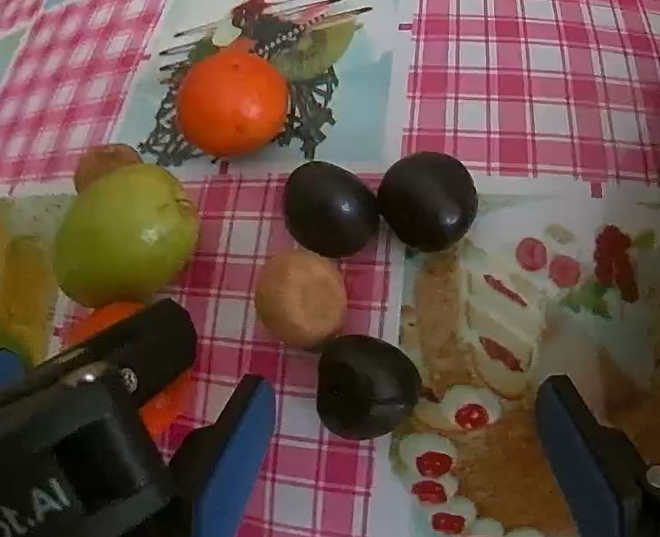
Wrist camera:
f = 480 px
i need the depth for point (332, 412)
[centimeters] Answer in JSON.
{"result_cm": 11.5}
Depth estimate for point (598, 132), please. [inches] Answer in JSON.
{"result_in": 5.1}
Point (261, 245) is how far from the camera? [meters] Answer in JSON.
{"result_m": 0.149}
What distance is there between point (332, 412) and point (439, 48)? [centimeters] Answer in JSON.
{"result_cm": 12.6}
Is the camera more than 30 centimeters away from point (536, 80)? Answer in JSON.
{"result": false}
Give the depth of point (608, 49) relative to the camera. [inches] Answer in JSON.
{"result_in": 5.4}
